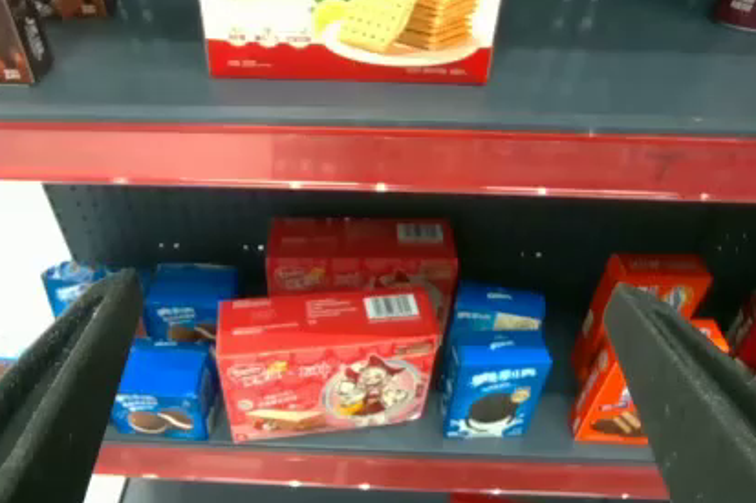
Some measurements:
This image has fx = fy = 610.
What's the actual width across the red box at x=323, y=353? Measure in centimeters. Approximately 15.6 cm
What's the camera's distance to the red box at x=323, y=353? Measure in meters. Approximately 0.612 m
